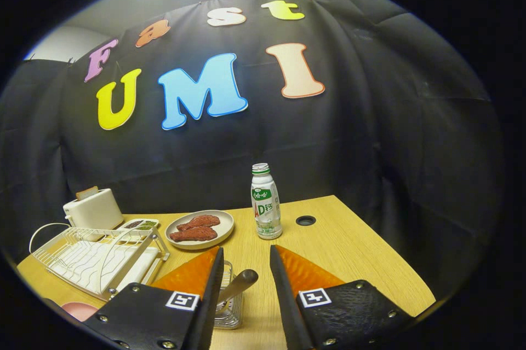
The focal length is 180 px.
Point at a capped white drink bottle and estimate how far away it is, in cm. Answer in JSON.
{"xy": [266, 201], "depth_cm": 37.2}
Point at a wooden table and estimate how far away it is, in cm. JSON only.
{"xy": [341, 247], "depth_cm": 30.2}
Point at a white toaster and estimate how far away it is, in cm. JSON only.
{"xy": [95, 209], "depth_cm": 44.0}
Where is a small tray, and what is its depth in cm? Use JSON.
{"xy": [140, 225], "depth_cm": 52.5}
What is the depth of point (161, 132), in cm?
61.4
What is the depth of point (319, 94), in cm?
54.4
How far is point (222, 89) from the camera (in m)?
0.566
